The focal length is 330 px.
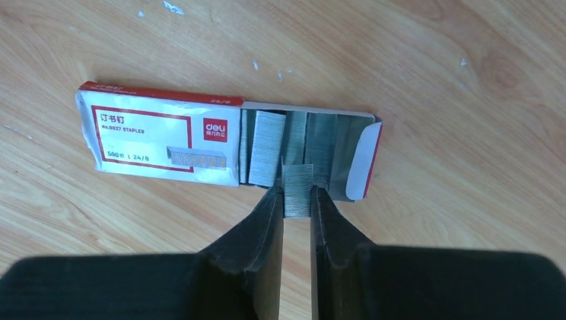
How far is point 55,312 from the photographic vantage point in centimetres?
3.1

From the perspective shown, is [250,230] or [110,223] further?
[110,223]

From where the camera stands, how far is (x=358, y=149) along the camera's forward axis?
136 mm

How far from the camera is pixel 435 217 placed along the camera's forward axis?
160mm

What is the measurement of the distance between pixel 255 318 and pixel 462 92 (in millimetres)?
119

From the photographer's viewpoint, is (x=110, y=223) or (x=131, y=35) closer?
(x=131, y=35)

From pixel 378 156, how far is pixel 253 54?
2.78 inches

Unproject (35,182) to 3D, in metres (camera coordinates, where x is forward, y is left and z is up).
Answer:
(0.175, 0.130, -0.012)

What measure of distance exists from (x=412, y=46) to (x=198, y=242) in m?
0.145

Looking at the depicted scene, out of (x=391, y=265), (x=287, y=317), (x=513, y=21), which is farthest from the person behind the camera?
(x=287, y=317)

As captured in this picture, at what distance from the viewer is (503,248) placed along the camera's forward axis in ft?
0.539

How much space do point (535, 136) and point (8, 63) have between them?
231 millimetres

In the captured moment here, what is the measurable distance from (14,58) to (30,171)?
0.194ft

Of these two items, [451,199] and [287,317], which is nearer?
[451,199]

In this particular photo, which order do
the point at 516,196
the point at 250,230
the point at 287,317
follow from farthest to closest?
the point at 287,317 > the point at 516,196 > the point at 250,230

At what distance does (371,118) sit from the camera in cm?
13.3

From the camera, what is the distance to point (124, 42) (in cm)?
13.5

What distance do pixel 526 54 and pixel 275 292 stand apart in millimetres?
127

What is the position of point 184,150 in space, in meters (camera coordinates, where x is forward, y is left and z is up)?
(0.142, 0.042, 0.004)

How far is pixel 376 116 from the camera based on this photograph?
0.137 m

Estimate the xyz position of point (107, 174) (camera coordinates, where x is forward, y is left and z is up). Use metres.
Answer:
(0.168, 0.088, -0.007)

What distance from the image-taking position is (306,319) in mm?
206

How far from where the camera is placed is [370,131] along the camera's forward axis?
133mm
